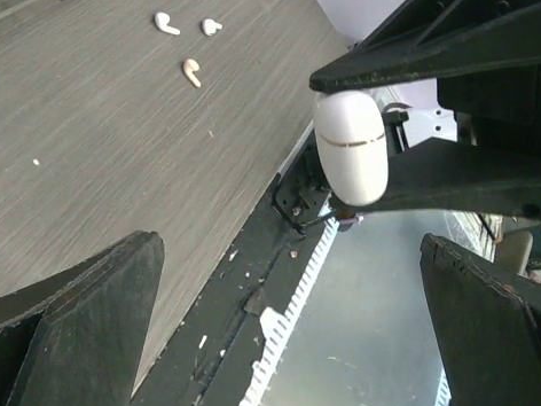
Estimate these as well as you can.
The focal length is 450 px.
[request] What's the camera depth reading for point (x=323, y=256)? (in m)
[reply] 0.598 m.
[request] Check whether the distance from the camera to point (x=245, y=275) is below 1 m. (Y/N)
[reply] Y.
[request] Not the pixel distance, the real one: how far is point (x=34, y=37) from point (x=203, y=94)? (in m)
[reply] 0.175 m.
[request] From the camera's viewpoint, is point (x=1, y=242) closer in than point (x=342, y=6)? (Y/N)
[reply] Y.
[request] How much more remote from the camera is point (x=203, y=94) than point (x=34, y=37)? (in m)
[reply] 0.119 m.
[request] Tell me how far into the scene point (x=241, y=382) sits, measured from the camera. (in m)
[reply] 0.469 m.
